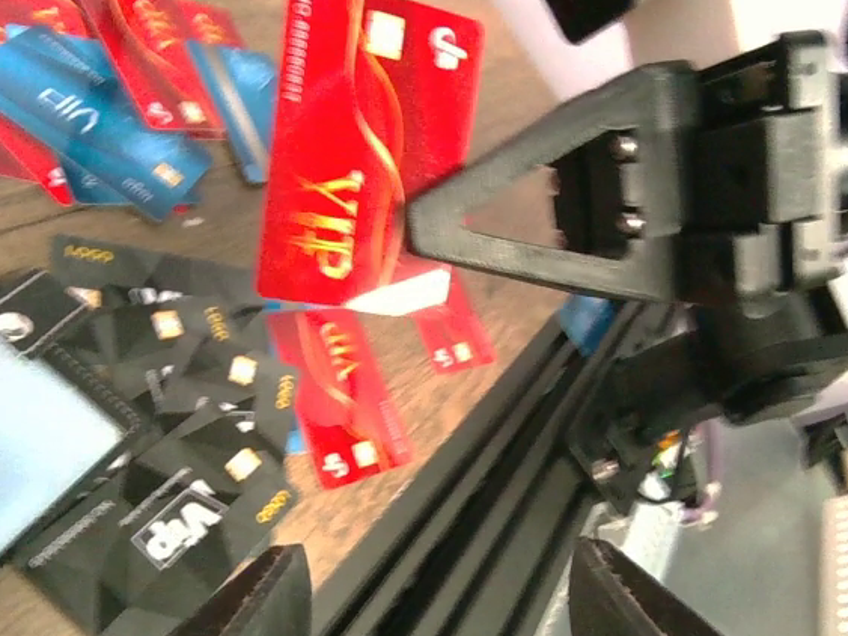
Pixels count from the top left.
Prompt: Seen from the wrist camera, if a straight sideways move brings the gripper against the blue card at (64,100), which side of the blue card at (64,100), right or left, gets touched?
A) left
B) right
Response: B

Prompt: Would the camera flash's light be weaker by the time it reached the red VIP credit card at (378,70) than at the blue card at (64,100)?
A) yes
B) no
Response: B

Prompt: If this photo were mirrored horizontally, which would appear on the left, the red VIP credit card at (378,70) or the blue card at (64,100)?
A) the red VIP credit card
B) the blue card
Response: A

